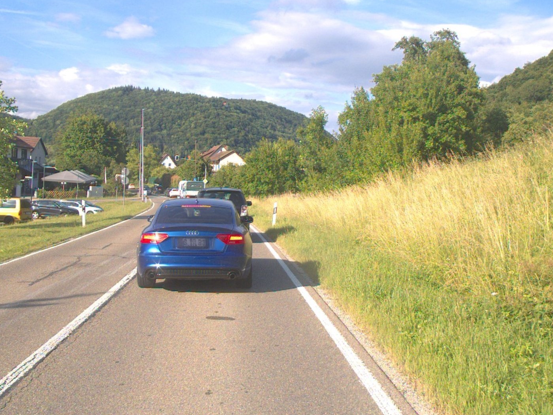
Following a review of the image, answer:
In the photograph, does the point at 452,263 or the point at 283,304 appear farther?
the point at 452,263

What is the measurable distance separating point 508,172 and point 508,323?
1019 centimetres

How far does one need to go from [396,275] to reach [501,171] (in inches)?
259

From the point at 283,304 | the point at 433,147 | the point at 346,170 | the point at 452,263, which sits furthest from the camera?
the point at 433,147

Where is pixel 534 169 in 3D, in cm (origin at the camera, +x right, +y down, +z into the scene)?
(599, -85, 1498)

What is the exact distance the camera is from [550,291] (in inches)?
290

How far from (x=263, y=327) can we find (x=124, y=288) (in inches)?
135

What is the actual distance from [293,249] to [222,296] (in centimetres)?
708

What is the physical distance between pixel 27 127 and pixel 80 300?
74.8 feet

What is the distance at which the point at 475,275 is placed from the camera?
9.28 metres

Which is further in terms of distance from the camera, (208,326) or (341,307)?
(341,307)

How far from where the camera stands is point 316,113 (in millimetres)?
46115

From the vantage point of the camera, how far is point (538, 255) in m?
8.46

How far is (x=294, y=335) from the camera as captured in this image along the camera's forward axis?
693cm

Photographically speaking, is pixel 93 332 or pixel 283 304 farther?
pixel 283 304

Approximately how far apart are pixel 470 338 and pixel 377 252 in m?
7.31

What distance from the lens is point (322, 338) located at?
687 cm

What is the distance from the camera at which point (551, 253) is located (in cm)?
827

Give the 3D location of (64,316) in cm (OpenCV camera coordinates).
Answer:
(-257, 126, 770)

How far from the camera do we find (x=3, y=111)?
2927 cm

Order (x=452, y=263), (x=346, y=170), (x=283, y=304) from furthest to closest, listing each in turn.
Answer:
(x=346, y=170) → (x=452, y=263) → (x=283, y=304)

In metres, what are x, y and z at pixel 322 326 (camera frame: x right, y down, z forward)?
(0.54, 1.31, 7.46)

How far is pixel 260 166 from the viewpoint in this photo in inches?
2687
